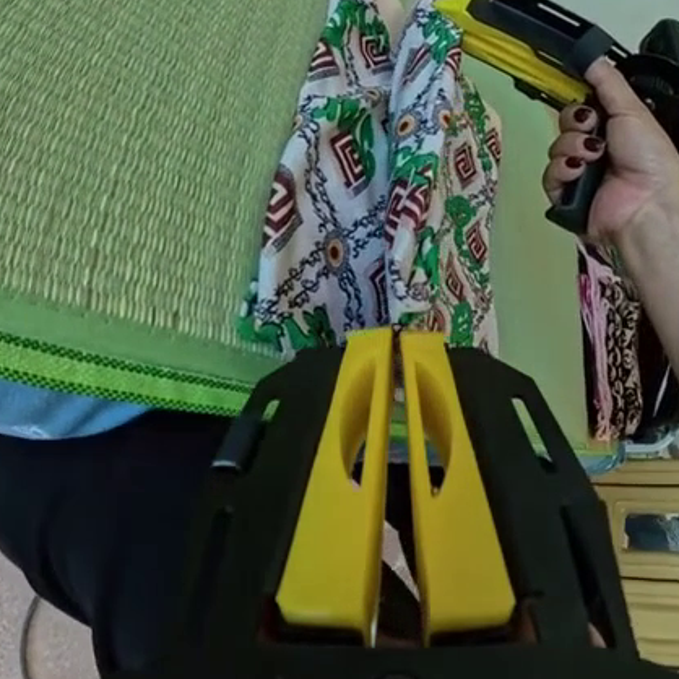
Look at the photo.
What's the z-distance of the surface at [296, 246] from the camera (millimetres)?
~565 mm

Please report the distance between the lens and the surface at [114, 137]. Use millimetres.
~411 mm

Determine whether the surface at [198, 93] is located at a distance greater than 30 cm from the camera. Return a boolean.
true

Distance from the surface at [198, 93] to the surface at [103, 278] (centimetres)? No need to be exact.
~26 cm

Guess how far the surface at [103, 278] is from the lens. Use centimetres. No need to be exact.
~40 cm

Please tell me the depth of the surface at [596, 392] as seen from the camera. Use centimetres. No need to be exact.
~204 cm

